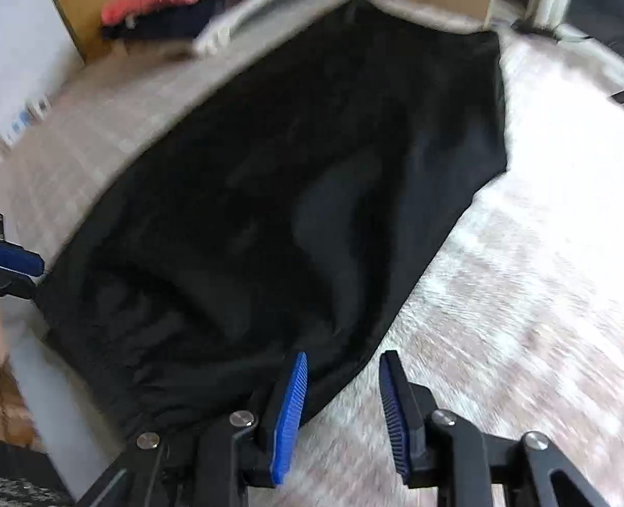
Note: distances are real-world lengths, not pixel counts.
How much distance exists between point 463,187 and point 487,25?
1.111 feet

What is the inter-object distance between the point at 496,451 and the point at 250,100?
0.260 m

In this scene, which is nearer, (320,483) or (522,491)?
(522,491)

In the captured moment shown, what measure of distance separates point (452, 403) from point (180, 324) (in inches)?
5.26

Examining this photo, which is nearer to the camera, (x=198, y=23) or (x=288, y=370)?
(x=288, y=370)

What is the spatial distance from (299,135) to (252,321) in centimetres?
12.4

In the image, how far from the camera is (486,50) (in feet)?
0.813

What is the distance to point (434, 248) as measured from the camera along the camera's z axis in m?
0.153

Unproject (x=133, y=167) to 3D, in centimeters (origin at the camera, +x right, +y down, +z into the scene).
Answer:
(-13.9, -6.8, 21.2)

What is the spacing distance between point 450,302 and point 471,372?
35 mm

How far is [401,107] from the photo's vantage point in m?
0.202

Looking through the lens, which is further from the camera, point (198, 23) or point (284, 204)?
point (198, 23)

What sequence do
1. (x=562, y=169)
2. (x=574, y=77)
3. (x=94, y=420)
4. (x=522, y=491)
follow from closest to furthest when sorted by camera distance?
1. (x=522, y=491)
2. (x=94, y=420)
3. (x=562, y=169)
4. (x=574, y=77)

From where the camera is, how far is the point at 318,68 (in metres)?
0.242

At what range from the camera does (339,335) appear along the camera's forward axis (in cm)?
13.6

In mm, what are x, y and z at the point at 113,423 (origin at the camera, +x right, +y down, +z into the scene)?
(-107, 86, 124)

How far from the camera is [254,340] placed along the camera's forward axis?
0.138 m

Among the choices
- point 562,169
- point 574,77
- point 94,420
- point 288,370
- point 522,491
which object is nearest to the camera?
point 522,491

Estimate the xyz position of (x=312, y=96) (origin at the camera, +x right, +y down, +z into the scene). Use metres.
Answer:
(-0.001, -0.119, 0.220)

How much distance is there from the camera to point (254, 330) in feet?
0.461

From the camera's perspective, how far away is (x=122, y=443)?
12.5 centimetres

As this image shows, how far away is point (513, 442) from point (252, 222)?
0.152 m

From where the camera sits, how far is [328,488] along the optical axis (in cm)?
11.0
